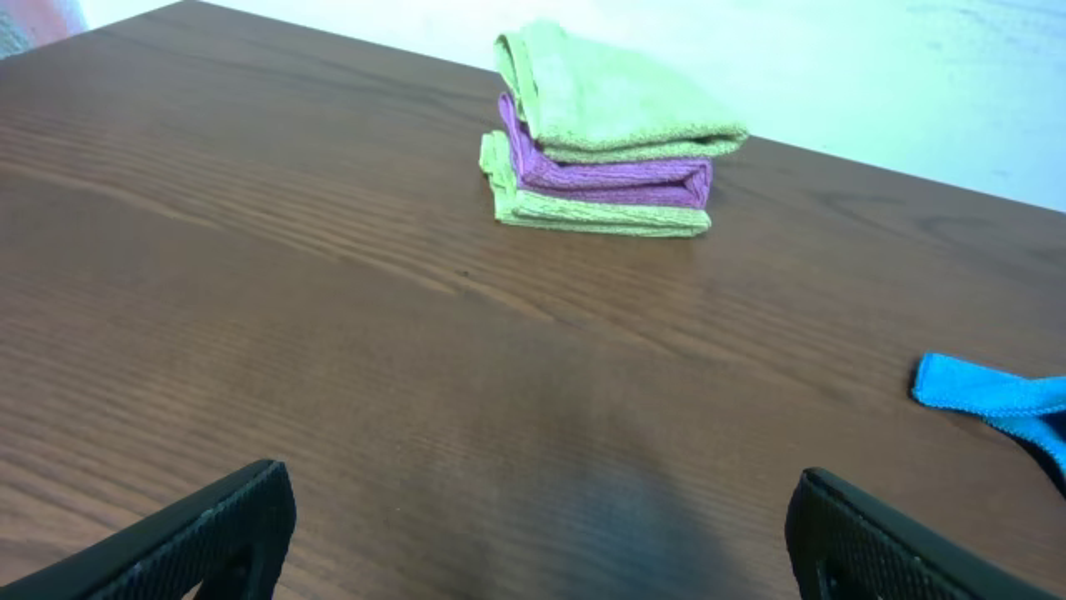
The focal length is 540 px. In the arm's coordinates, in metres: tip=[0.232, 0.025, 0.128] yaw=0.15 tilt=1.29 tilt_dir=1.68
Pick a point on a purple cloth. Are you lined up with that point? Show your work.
Purple cloth: at (668, 182)
Where the gripper would land if it went straight down: below the image
Error right in the image: about 0.105 m
Error up in the image: about 0.287 m
Image right, in the arm's axes = (cos(yaw), sin(yaw)) = (cos(0.15), sin(0.15)) = (0.989, 0.149)
Image up, in the arm's axes = (-sin(yaw), cos(yaw)) = (-0.149, 0.989)
Move = error right * image right + error up * image up = 0.105 * (0.989, 0.149) + 0.287 * (-0.149, 0.989) = (0.061, 0.299) m
New position = tip + move = (0.232, 0.025) + (0.061, 0.299) = (0.293, 0.324) m
Length of the move = sqrt(0.061^2 + 0.299^2) = 0.305 m
Lined up (within 0.02 m)? 0.305 >= 0.02, so no
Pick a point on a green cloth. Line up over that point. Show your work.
Green cloth: at (612, 109)
Where the gripper would land if it went straight down: below the image
Error right in the image: about 0.055 m
Error up in the image: about 0.296 m
Image right, in the arm's axes = (cos(yaw), sin(yaw)) = (cos(0.15), sin(0.15)) = (0.989, 0.149)
Image up, in the arm's axes = (-sin(yaw), cos(yaw)) = (-0.149, 0.989)
Move = error right * image right + error up * image up = 0.055 * (0.989, 0.149) + 0.296 * (-0.149, 0.989) = (0.010, 0.301) m
New position = tip + move = (0.232, 0.025) + (0.010, 0.301) = (0.242, 0.326) m
Length of the move = sqrt(0.010^2 + 0.301^2) = 0.301 m
Lined up to begin with (within 0.02 m)? 0.301 >= 0.02, so no
